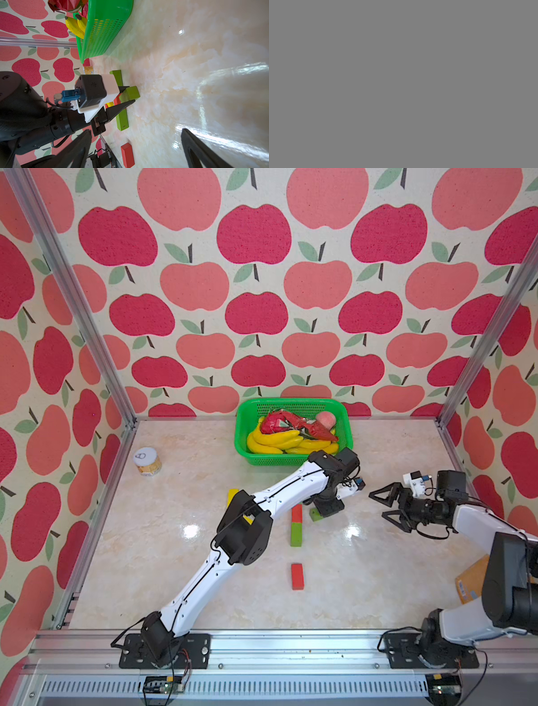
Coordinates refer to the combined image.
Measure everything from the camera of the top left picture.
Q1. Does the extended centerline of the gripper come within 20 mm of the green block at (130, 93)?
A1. No.

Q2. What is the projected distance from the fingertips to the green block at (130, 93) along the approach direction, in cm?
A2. Roughly 13.1 cm.

